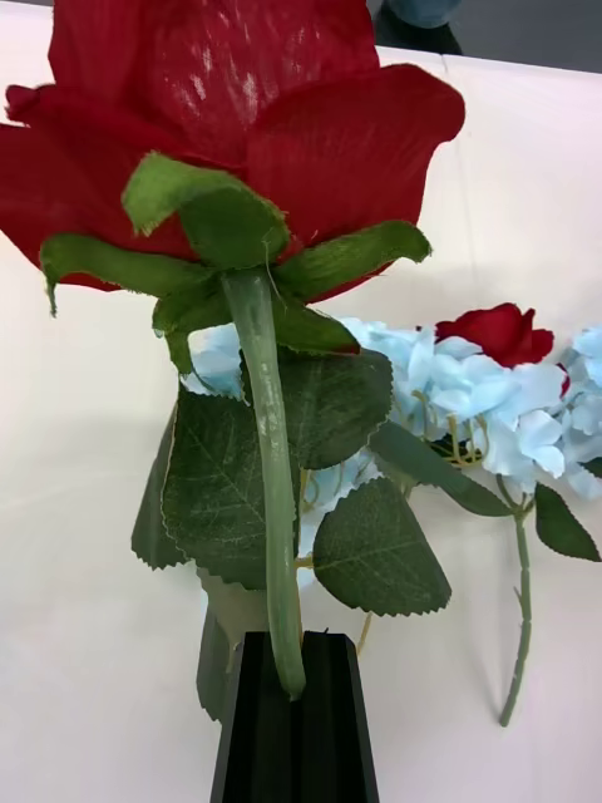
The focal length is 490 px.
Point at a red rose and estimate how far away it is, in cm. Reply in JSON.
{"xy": [508, 335], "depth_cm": 30.1}
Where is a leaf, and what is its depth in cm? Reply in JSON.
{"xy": [554, 522], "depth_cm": 28.7}
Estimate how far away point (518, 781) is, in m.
0.359
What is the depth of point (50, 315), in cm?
29.0
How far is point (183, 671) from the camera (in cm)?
29.9
